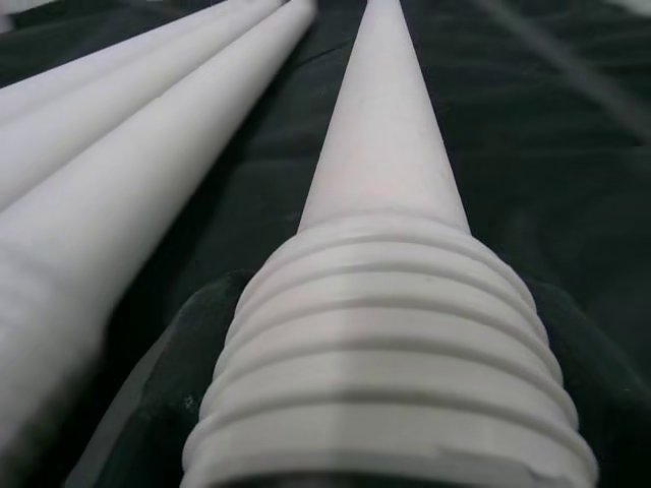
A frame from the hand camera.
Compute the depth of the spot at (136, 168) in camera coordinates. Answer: 0.115 m
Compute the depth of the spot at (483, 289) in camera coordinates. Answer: 0.063 m
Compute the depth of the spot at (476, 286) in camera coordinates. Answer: 0.062 m
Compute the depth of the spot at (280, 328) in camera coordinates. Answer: 0.060 m
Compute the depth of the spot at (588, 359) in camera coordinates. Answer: 0.064 m
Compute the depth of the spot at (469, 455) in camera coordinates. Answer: 0.046 m
